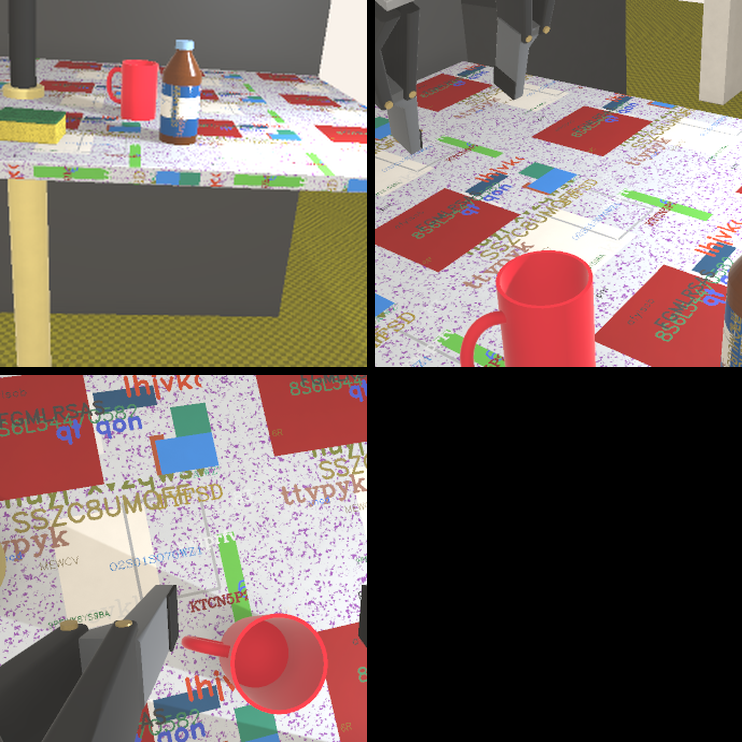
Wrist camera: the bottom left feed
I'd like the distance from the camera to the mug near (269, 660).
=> Around 15.2 inches.
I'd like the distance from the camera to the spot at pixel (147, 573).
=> Around 15.9 inches.
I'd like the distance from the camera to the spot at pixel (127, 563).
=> Around 16.0 inches.
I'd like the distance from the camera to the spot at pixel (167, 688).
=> Around 15.2 inches.
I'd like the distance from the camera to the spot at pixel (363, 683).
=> Around 15.1 inches.
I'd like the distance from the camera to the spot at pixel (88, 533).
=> Around 16.2 inches.
